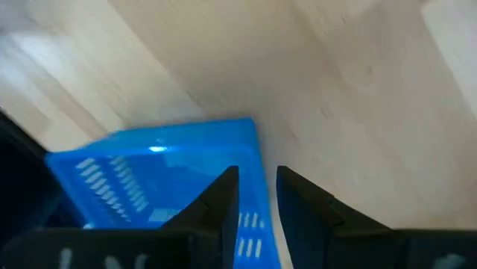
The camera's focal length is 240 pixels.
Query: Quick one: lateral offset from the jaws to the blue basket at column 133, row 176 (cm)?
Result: Left by 10.6 centimeters
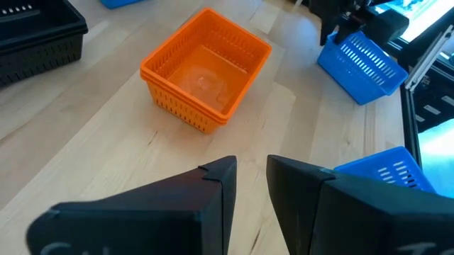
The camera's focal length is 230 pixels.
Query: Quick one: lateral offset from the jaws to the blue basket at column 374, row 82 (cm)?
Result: Right by 25.8 centimeters
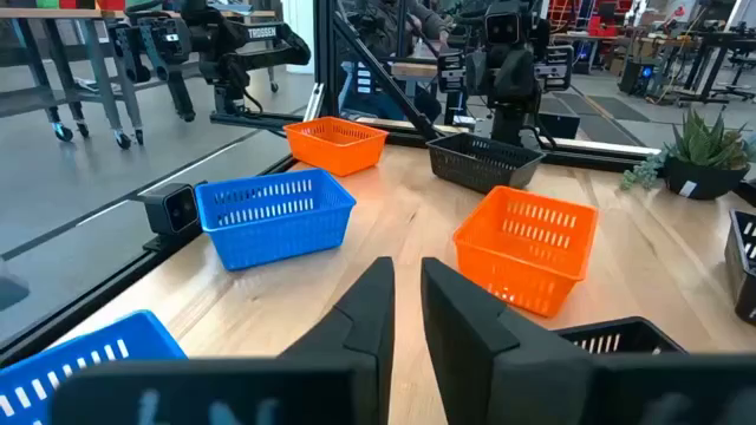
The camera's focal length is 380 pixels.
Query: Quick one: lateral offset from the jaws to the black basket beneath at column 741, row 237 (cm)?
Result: Right by 35.1 centimeters
